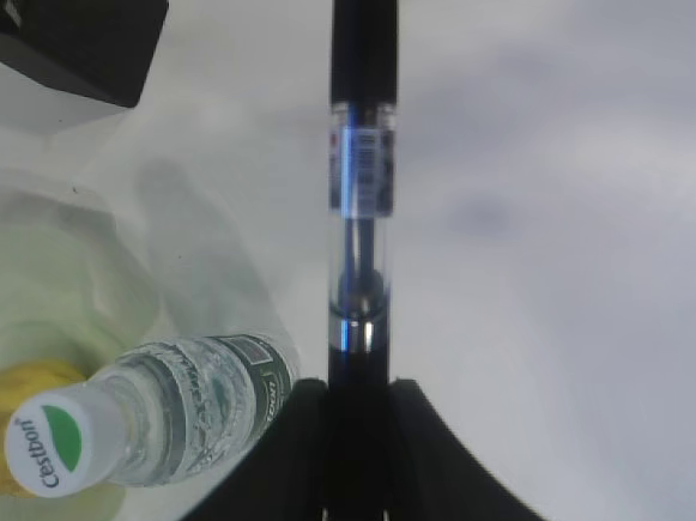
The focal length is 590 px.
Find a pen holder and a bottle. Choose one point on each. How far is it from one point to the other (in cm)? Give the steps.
Pen holder: pixel (88, 48), depth ≈ 32.7 cm
Bottle: pixel (181, 404), depth ≈ 22.1 cm
Gap across the image ≈ 19.0 cm
Depth gap = 32.7 − 22.1 = 10.6 cm
Distance = √(gap across the image² + depth gap²) = √(19.0² + 10.6²) = 21.8 cm
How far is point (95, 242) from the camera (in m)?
0.381
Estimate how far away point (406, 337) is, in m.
0.331
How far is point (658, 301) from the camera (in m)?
0.305
